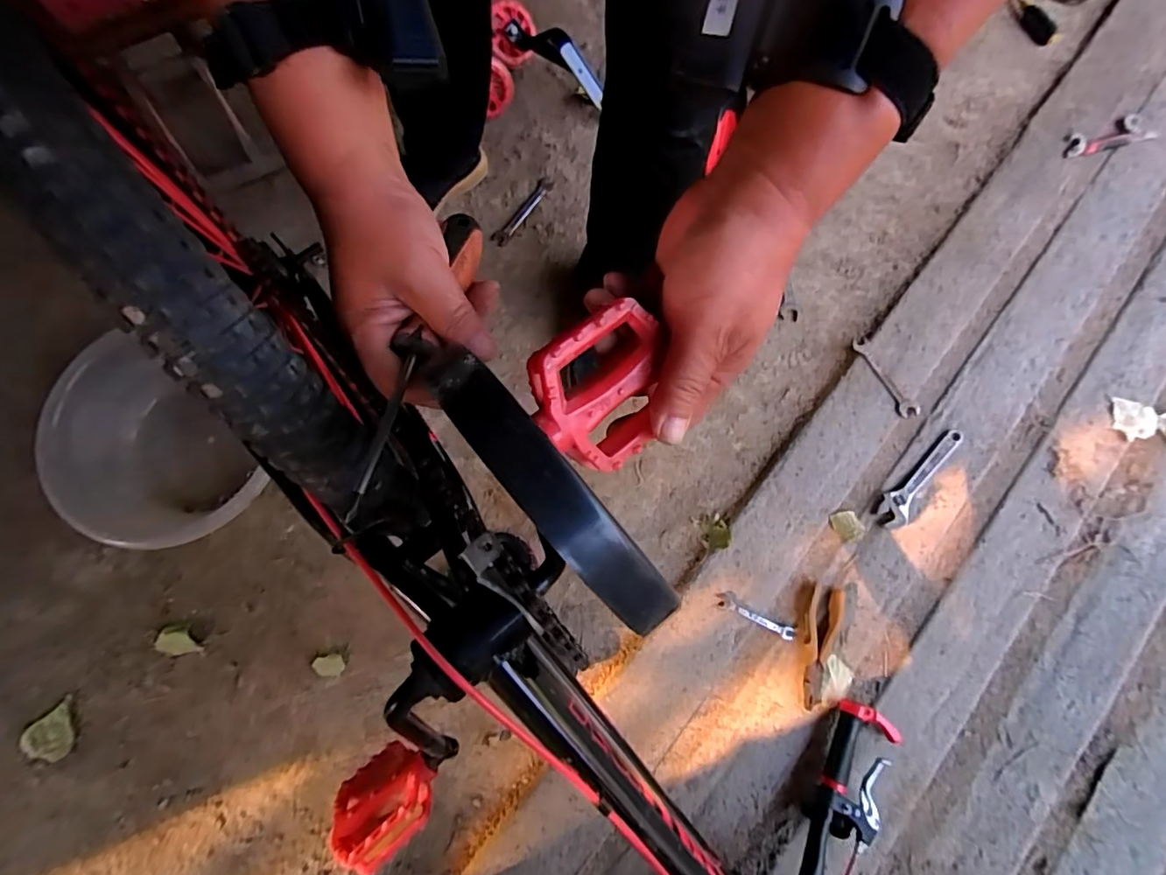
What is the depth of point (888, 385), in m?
0.889
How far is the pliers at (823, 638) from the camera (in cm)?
78.6
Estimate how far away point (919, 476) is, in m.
0.856
